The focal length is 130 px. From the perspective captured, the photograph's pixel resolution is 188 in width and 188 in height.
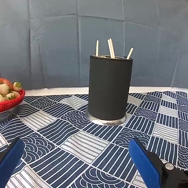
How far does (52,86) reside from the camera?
1.775 ft

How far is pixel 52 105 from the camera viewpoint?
0.397 metres

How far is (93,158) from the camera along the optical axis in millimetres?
212

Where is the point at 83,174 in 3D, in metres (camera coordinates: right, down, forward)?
(-0.013, 0.125, 0.176)

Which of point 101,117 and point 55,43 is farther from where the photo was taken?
point 55,43

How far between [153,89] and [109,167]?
0.549 metres

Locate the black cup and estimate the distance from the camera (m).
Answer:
[109,89], 0.294 m

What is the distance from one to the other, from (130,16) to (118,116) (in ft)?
1.526

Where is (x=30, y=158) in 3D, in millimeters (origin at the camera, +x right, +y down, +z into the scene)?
(-109, 113, 190)

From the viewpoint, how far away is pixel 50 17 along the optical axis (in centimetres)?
43.9

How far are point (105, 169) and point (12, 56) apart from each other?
530mm

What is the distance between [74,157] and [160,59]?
0.637m

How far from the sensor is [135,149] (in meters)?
0.100

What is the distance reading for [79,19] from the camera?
0.466m

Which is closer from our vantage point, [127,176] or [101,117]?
[127,176]

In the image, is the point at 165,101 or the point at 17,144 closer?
the point at 17,144

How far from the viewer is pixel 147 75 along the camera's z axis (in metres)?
0.627

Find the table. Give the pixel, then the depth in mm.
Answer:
(38, 133), 259 mm

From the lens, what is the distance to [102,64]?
0.279 meters
